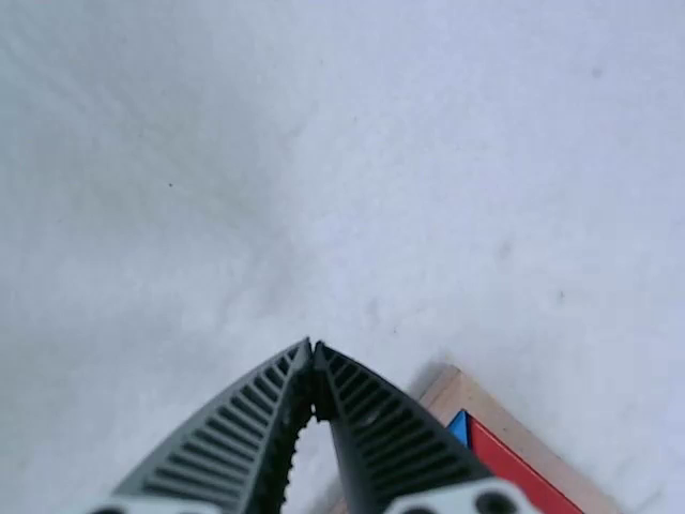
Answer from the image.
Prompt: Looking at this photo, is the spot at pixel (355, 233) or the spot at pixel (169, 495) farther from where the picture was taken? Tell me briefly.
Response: Farther: the spot at pixel (355, 233)

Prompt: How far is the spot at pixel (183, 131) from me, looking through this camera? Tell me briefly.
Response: 15.3 centimetres or so.

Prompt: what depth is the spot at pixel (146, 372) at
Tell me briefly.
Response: Depth: 15.4 centimetres.

